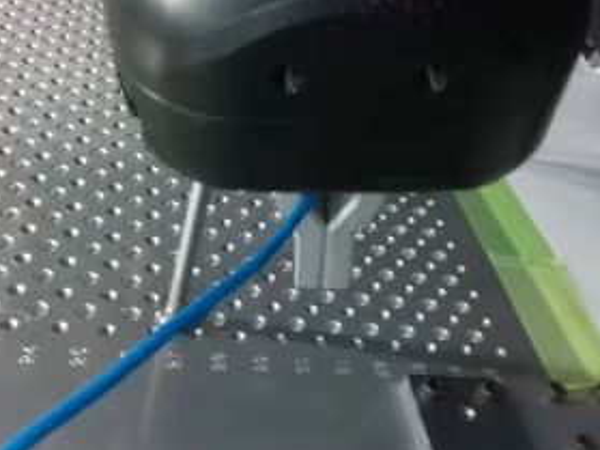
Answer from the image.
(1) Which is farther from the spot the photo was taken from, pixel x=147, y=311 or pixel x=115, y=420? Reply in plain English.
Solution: Pixel x=147, y=311 is farther.
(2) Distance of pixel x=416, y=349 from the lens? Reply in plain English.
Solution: Pixel x=416, y=349 sits about 33.0 cm away.
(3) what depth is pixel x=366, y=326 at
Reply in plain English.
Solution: 33.5 cm from the camera.
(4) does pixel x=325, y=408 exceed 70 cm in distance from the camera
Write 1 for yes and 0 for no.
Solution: 0
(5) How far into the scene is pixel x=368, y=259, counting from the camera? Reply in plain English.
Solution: Looks like 37.3 cm.
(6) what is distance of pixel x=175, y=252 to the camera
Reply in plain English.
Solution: Estimated at 33.4 cm.
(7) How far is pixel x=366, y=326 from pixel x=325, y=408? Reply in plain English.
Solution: 6.0 cm
